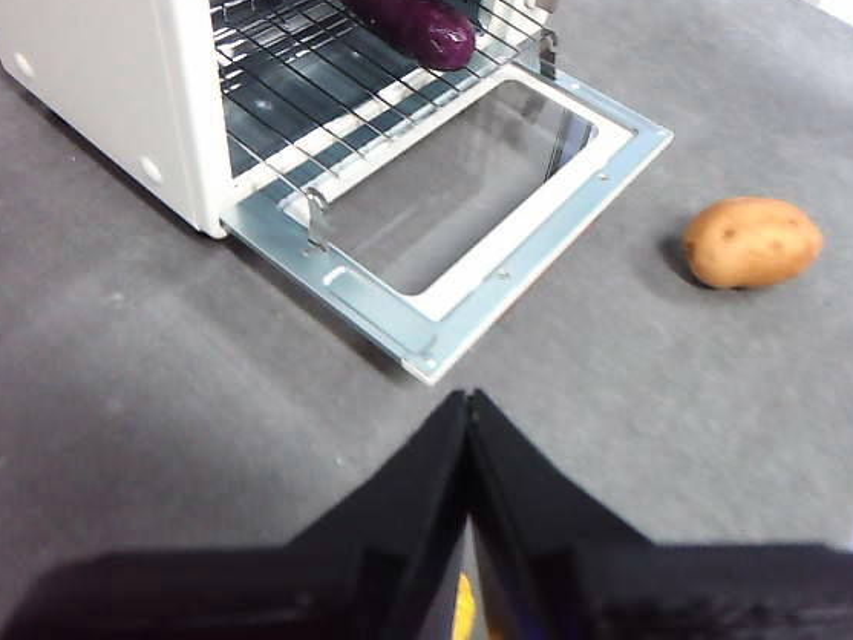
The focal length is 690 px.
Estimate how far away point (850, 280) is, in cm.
52.5
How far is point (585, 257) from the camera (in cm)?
49.5
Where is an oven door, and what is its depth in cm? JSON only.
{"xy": [470, 196], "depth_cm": 51.3}
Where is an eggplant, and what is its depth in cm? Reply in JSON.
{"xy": [395, 5], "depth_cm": 49.9}
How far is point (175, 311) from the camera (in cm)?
41.1
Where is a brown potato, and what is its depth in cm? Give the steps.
Position in the image: (751, 242)
Endpoints: (682, 242), (823, 242)
Apparent size = 823 - 682 = 141 px
Actual size ≈ 9.3 cm
Distance from the camera = focal length × actual size / apparent size = 690 × 9.3 / 141 = 45.5 cm
